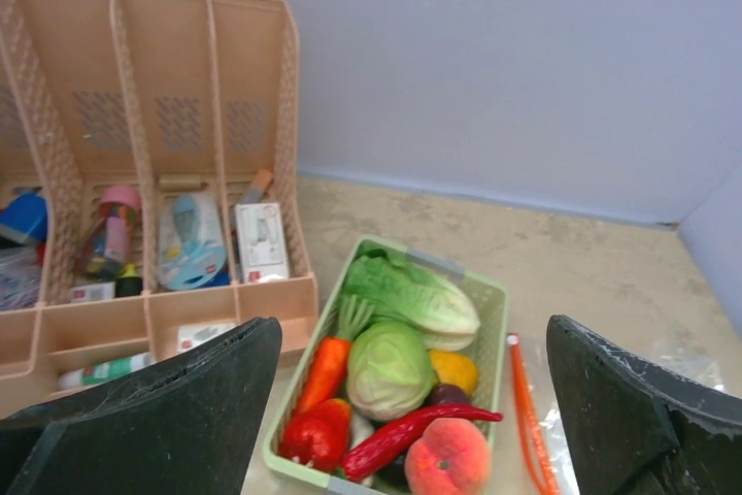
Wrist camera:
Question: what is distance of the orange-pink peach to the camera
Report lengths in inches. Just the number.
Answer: 15.1

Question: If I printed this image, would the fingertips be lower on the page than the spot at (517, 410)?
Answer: no

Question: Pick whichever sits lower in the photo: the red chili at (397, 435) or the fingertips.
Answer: the red chili at (397, 435)

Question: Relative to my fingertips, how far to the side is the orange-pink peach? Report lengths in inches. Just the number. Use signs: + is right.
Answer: 0.8

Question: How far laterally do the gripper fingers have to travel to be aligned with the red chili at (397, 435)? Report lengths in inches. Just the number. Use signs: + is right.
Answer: -1.1

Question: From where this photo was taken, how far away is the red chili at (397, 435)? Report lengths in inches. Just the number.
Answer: 16.3

